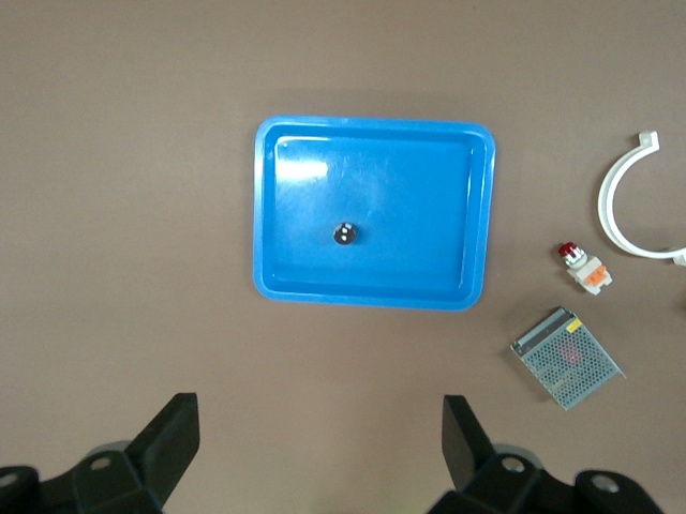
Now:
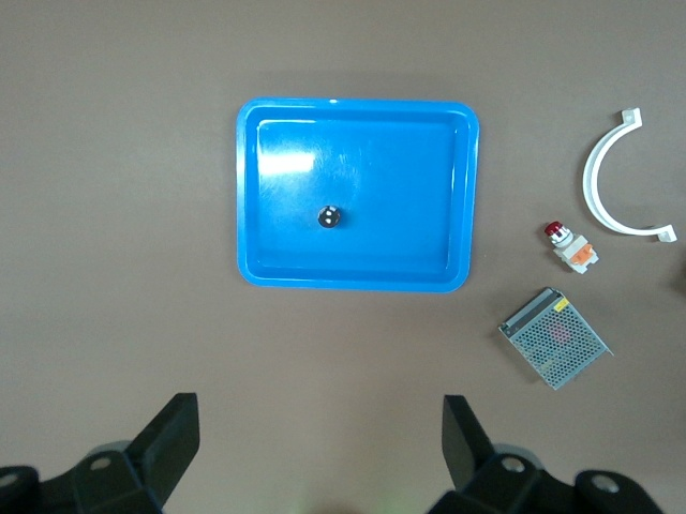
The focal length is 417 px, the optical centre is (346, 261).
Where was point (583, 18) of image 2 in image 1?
[602, 42]
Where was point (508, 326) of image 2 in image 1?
[520, 344]
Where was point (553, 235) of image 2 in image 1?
[567, 255]
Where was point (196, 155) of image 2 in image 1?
[215, 170]
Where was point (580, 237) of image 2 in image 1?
[594, 258]
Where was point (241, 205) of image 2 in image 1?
[258, 219]
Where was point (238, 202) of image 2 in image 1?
[255, 216]
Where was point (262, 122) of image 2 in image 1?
[280, 139]
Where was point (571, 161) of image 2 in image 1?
[587, 182]
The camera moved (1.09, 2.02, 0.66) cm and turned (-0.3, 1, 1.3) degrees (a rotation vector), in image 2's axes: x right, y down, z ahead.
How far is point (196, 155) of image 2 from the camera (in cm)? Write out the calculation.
In image 1: (215, 170)
Lens distortion: small
Corrected for the turn = (215, 170) rotated by (0.3, -1, -1.3) degrees = (205, 170)
Shift in y = 170 − 155 = 15 px
Pixels from centre = 170 − 261 = -91 px
Depth = (focal length × move down − pixels from centre × move ahead) / shift = (417 × 2.02 − (-91) × 0.66) / 15 = (842.34 − (-60.06)) / 15 = 902.4 / 15 = 60.2 cm
